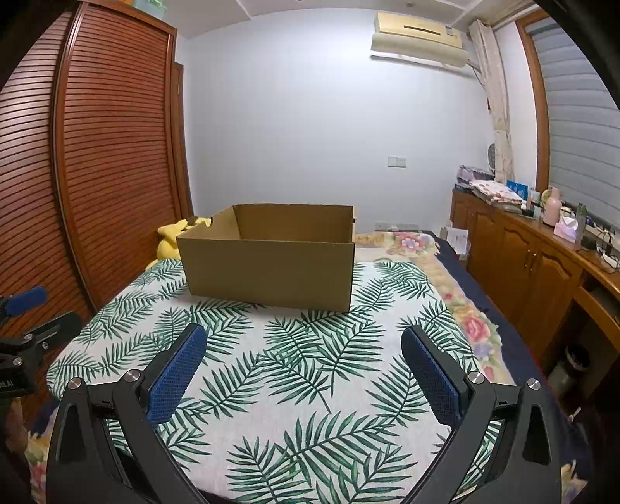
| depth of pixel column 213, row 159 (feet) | 6.7 |
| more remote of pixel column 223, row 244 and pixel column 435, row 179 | pixel column 435, row 179 |
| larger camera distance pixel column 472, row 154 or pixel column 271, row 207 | pixel column 472, row 154 |
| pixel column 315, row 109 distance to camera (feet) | 5.8 |
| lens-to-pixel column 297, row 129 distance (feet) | 6.1 |
